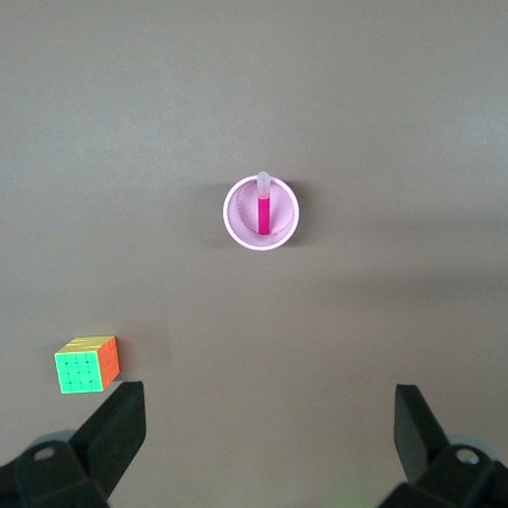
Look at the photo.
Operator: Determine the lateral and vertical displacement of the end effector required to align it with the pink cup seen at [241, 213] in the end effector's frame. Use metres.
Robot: 0.067 meters left, 0.073 meters up.
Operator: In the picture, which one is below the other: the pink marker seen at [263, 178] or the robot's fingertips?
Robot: The robot's fingertips.
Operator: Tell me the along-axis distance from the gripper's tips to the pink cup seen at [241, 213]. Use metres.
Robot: 0.431 meters.
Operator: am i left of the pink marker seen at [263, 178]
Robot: No.
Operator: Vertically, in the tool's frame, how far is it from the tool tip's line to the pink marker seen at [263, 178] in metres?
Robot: 0.113 meters up.
